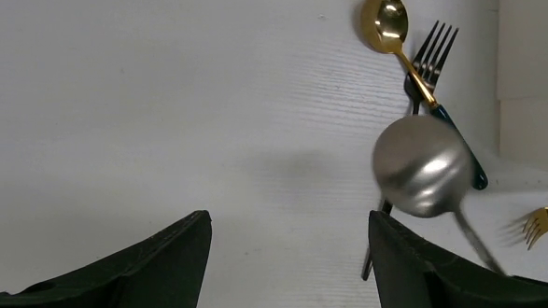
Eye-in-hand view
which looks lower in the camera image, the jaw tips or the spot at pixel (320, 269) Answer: the spot at pixel (320, 269)
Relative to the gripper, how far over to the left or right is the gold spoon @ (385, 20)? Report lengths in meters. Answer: right: 0.069 meters
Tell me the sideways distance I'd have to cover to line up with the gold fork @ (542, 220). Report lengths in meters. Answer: right: 0.228 meters
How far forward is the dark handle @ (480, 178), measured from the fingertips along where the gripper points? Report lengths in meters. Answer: 0.114 meters
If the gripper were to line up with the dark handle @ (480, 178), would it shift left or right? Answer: right
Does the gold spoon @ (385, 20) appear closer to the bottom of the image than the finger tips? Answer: no
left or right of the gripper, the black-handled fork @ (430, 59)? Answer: right
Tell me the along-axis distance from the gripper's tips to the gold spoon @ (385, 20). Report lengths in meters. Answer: 0.183 meters
